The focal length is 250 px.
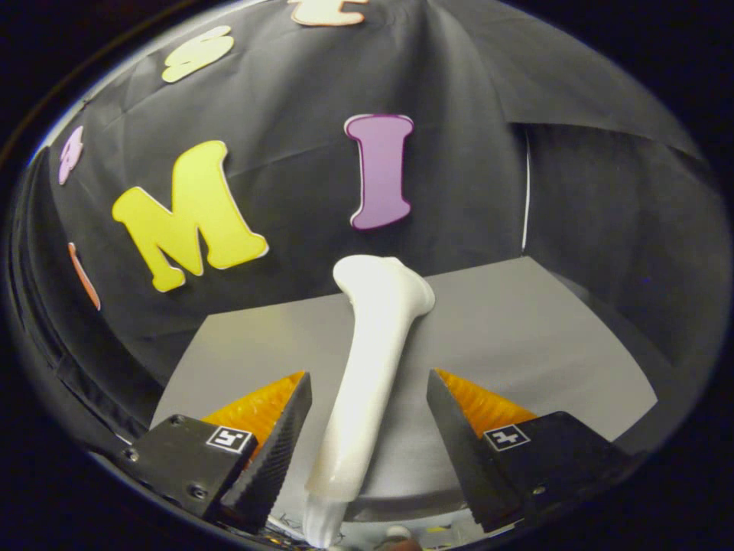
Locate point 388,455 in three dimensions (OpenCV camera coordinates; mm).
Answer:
(14, 142, 124)

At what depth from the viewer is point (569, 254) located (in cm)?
39.8

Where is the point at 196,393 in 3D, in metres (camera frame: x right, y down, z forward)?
(-0.194, 0.152, 0.195)

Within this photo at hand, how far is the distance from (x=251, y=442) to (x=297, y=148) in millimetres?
512

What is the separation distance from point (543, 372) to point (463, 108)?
548 mm

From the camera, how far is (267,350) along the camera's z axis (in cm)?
25.3

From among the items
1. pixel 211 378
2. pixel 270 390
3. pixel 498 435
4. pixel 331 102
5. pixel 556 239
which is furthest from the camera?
pixel 556 239

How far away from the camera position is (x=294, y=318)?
302 millimetres

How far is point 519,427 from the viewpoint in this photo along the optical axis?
62mm

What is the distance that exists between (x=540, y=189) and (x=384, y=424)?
1.854 ft

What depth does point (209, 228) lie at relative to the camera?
0.43m

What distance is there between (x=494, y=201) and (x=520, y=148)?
165 millimetres

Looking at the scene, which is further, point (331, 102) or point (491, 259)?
point (491, 259)

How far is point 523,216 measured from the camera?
18.81 inches

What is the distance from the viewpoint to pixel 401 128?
42.6cm

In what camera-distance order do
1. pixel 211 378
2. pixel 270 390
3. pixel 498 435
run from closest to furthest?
pixel 498 435, pixel 270 390, pixel 211 378

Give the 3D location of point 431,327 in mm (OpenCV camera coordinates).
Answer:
(66, 60, 241)

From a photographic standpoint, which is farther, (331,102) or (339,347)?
(331,102)

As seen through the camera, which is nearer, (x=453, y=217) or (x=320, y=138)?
(x=320, y=138)

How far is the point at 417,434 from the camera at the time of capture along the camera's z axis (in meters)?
0.14

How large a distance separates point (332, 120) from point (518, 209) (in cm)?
46.1

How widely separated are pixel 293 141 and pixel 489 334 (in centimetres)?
49.3

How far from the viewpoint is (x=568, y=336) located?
0.572ft
